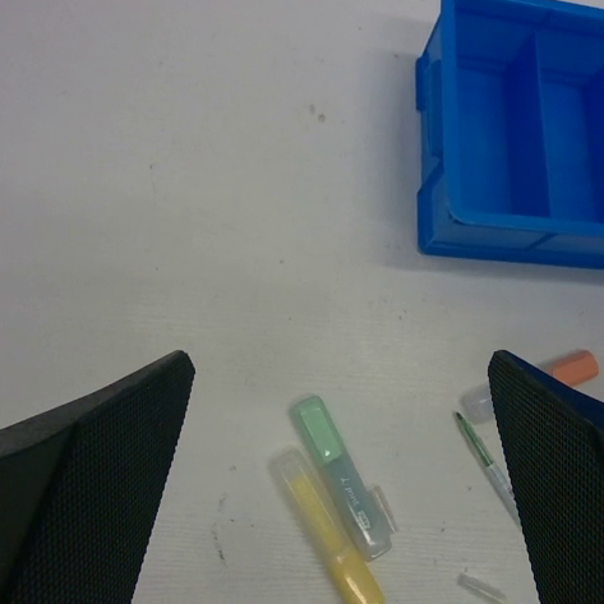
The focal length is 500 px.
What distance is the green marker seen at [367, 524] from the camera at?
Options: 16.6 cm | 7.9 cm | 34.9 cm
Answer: 34.9 cm
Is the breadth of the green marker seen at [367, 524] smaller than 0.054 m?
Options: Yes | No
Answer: Yes
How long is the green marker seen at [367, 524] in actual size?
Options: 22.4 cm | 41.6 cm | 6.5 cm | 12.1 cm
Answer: 12.1 cm
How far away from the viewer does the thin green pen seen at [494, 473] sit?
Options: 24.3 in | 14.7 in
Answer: 14.7 in
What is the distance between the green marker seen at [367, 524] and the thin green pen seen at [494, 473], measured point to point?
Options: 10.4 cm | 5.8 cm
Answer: 10.4 cm
